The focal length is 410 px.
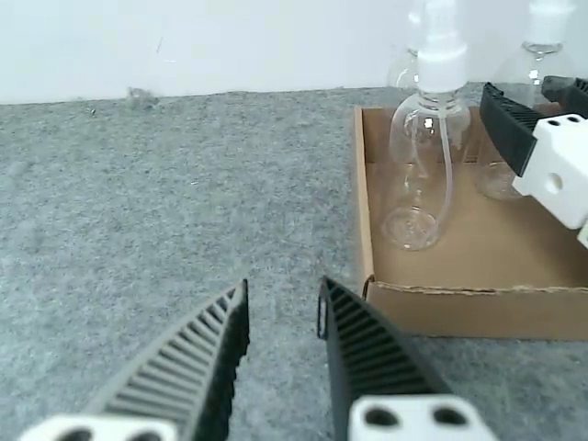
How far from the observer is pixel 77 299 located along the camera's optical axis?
0.273 meters

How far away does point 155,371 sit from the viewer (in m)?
0.087

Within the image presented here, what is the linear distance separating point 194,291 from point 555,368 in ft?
0.687

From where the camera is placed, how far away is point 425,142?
9.07 inches

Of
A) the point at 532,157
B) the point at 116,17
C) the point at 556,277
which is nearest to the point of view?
the point at 532,157

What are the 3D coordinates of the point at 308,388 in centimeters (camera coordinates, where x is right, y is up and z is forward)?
(0.8, -8.7, 21.8)

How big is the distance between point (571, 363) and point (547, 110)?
14.7cm

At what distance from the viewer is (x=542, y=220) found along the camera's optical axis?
0.954 feet

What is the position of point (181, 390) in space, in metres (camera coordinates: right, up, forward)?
(-0.022, -0.033, 0.082)

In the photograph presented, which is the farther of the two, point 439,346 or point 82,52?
point 82,52

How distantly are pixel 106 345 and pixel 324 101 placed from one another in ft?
1.021

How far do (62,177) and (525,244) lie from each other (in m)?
0.379

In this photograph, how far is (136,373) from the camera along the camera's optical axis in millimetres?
87

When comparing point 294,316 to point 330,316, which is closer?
point 330,316

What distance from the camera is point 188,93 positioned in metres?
0.469

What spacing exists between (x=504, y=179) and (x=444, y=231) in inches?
3.10

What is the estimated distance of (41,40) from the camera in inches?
17.15

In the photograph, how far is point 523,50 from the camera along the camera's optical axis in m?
0.239

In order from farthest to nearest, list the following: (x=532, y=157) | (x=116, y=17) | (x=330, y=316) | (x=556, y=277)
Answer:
(x=116, y=17), (x=556, y=277), (x=532, y=157), (x=330, y=316)

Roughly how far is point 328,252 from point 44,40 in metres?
0.386

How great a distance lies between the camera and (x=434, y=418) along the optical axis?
0.244 ft

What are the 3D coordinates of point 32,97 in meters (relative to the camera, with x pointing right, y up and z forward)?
(-0.303, 0.145, 0.484)

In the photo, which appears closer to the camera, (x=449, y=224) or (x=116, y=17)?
(x=449, y=224)
